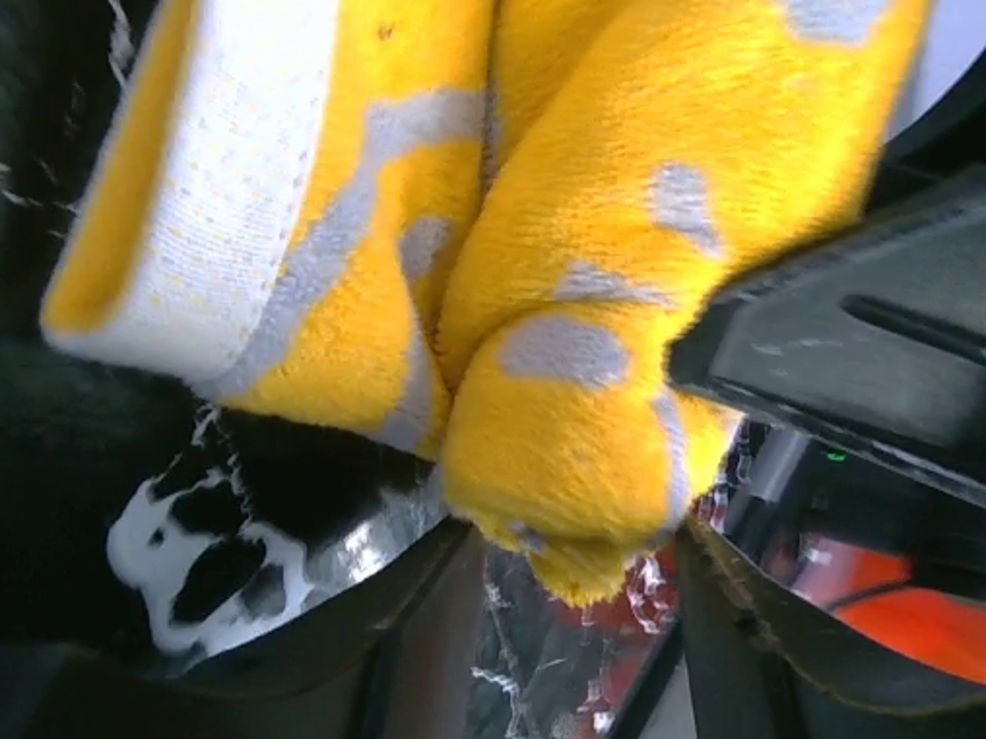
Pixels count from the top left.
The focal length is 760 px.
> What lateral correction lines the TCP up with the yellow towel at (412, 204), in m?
0.026 meters left.
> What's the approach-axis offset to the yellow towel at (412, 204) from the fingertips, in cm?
Something like 2.1 centimeters.
